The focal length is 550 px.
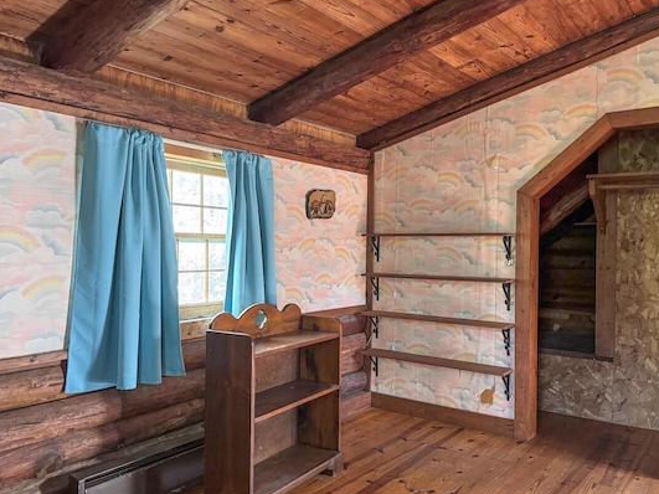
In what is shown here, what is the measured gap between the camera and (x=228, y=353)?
3.00 meters

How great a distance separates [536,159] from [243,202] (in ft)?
7.58

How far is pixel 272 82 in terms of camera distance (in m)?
3.78

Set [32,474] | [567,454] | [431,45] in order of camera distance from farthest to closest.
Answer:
[567,454]
[431,45]
[32,474]

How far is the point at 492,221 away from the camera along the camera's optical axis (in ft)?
14.7

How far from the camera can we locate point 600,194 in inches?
186

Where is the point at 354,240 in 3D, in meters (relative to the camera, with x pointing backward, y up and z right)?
(-5.07, 0.06, 0.23)

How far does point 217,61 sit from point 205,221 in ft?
3.48

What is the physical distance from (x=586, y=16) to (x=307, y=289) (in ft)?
9.18

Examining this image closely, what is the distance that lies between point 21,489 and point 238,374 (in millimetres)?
1170

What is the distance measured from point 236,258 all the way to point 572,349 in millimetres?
3417

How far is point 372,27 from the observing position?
337cm

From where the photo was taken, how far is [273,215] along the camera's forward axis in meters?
4.03

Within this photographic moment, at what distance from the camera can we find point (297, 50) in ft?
11.2

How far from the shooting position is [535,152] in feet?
14.1

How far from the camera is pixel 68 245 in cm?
291

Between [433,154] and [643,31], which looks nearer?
[643,31]

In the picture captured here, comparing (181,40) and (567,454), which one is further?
(567,454)

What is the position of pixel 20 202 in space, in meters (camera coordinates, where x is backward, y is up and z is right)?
(-2.71, 0.22, -1.52)

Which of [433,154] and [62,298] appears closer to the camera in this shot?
[62,298]

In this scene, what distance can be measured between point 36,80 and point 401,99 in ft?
8.89

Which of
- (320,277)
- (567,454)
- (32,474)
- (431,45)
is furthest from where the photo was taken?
(320,277)

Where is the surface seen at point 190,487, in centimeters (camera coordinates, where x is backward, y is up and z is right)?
(-334, -148, -85)
